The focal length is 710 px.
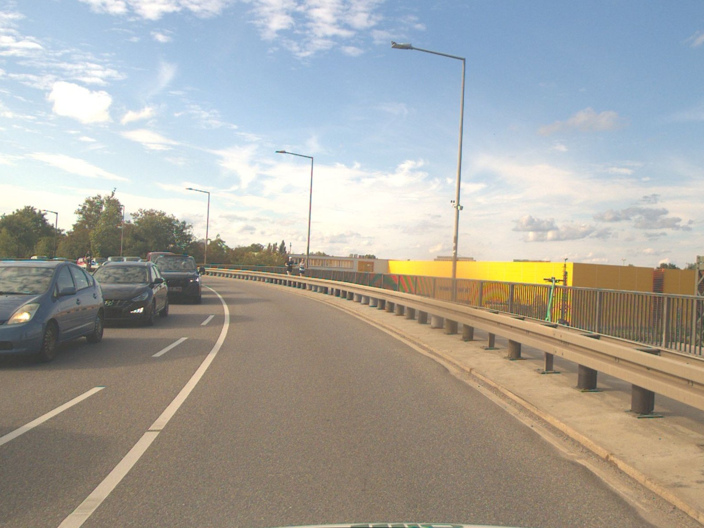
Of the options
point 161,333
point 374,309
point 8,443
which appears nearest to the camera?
point 8,443

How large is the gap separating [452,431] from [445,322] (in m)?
10.5

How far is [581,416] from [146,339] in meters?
9.81

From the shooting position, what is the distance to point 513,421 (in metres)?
6.78

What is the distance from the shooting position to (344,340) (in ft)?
46.3

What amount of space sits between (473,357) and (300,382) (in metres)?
3.08

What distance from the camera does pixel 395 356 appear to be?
467 inches

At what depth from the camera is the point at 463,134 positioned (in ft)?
82.2

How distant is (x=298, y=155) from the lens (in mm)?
49766

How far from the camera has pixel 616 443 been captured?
5743 millimetres

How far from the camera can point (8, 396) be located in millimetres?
8125

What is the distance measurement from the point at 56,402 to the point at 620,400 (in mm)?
6058

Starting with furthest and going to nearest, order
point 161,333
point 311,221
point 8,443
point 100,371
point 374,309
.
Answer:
point 311,221, point 374,309, point 161,333, point 100,371, point 8,443

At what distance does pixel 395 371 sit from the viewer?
1008cm

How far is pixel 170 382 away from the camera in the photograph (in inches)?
356

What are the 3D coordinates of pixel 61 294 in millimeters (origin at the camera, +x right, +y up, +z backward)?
(-4607, -460, -11393)

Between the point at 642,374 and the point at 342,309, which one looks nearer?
the point at 642,374

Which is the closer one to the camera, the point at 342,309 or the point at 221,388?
the point at 221,388

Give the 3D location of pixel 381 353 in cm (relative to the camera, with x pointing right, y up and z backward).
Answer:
(50, -145, -1202)

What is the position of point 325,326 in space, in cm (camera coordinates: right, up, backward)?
(-65, -144, -1727)

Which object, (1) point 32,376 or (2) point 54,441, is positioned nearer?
(2) point 54,441

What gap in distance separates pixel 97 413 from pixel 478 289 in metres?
15.9

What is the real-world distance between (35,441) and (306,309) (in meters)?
17.0
